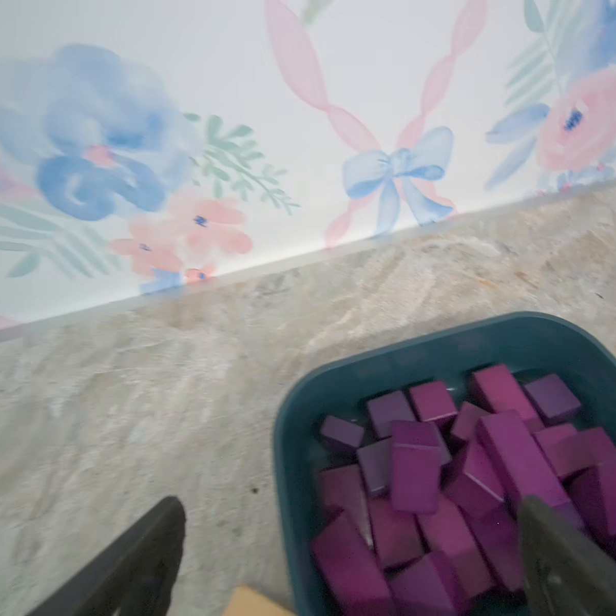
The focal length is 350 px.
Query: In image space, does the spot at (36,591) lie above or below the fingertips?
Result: In the 2D image, the spot at (36,591) is below the fingertips.
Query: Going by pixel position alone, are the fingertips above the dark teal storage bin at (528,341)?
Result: No.
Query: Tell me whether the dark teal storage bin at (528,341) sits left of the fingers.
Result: No
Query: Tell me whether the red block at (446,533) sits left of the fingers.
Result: No
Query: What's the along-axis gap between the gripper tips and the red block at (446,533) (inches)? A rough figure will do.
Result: About 3 in, forward only.
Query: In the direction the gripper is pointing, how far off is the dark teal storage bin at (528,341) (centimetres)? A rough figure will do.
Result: Roughly 18 cm ahead of the tips.
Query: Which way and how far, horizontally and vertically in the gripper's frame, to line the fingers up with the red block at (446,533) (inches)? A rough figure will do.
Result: It's 2 in right and 5 in down in the gripper's frame.
